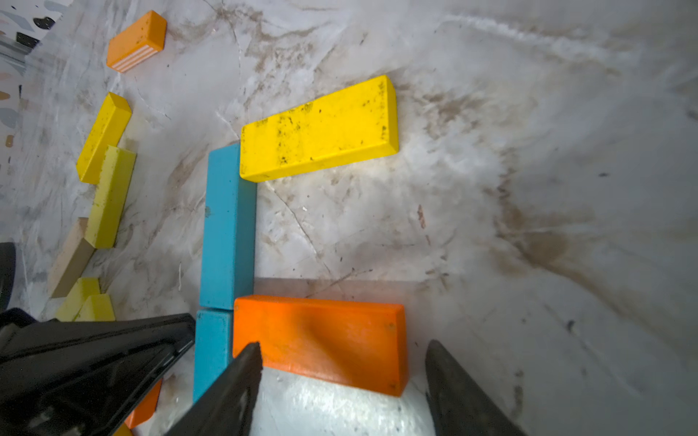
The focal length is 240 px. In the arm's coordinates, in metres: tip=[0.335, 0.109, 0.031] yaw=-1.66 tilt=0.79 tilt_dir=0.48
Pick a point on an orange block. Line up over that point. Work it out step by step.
Orange block: pixel (320, 339)
Going straight down, the gripper lands at: (349, 353)
Error right in the image ~ -0.013 m
Error up in the image ~ 0.003 m
Image right, in the arm's axes = (cos(yaw), sin(yaw)) = (cos(-1.66), sin(-1.66)) = (-0.089, -0.996)
Image up, in the arm's axes = (-sin(yaw), cos(yaw)) = (0.996, -0.089)
Move = error right * image right + error up * image up = -0.013 * (-0.089, -0.996) + 0.003 * (0.996, -0.089) = (0.004, 0.013) m
Target = tip + move = (0.335, 0.109) + (0.004, 0.013) = (0.339, 0.122) m
Length of the move = sqrt(0.004**2 + 0.013**2) = 0.014 m
Lined up already (within 0.02 m)? 0.014 < 0.02, so yes
